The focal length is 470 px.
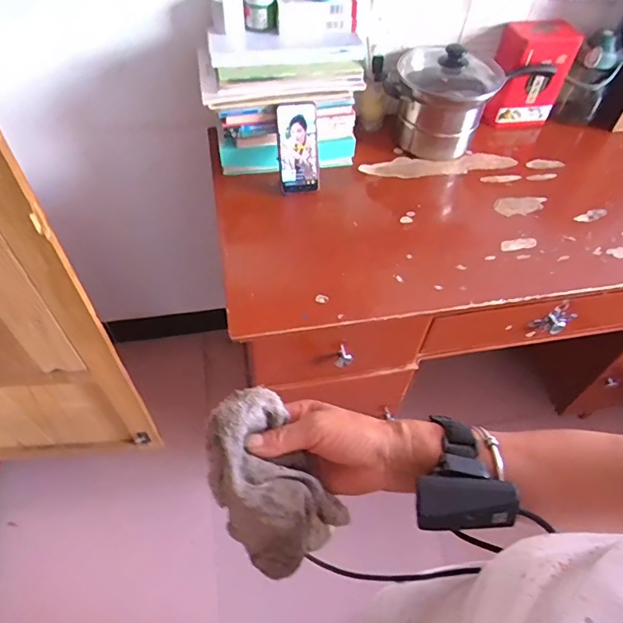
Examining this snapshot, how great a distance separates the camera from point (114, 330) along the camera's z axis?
1532 mm

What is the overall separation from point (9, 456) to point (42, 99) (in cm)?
88.8

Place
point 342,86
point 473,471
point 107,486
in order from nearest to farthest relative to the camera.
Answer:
1. point 473,471
2. point 342,86
3. point 107,486

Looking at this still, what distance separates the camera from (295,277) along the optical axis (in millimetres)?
1133

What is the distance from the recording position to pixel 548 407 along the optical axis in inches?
56.81

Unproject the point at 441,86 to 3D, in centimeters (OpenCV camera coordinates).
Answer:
(25.5, -44.2, 92.8)

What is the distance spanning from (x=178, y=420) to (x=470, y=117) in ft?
4.091

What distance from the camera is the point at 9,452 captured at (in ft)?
3.929

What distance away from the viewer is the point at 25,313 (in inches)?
29.68

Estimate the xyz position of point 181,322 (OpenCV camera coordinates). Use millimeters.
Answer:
(-441, 38, 1598)

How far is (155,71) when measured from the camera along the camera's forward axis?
102.3 cm

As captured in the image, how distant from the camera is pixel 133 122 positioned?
1147 mm

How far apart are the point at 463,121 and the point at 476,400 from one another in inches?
34.80

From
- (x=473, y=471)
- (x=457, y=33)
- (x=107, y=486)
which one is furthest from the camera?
(x=107, y=486)

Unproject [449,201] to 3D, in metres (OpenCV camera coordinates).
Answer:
(0.316, -0.252, 1.083)

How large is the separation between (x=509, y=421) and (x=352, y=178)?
0.983m

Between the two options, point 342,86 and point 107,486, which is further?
point 107,486

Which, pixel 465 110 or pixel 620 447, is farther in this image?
pixel 465 110

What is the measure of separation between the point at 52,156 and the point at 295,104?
2.352 ft

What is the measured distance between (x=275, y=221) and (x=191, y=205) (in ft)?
1.376

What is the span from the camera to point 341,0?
0.846 meters

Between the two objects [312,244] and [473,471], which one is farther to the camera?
[312,244]

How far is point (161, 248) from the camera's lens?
1.448m
